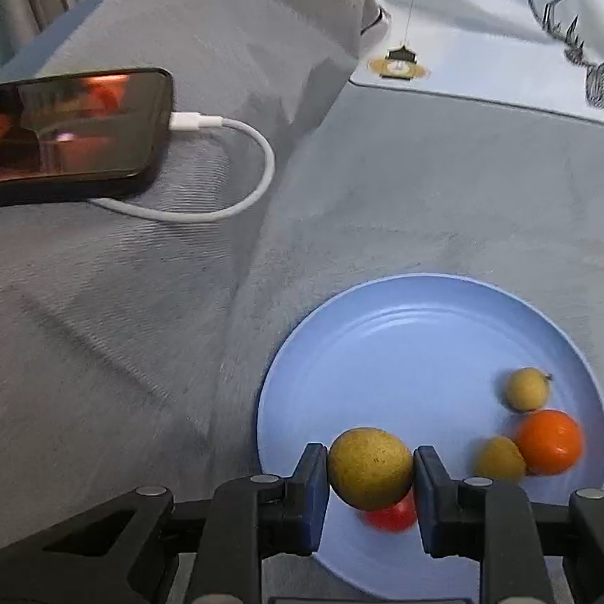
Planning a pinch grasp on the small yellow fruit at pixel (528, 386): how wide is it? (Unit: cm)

Looks like 2.6 cm.

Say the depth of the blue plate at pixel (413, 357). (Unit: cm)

The blue plate at pixel (413, 357) sits about 30.9 cm away.

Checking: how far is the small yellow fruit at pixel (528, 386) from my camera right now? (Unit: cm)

28.9 cm or so.

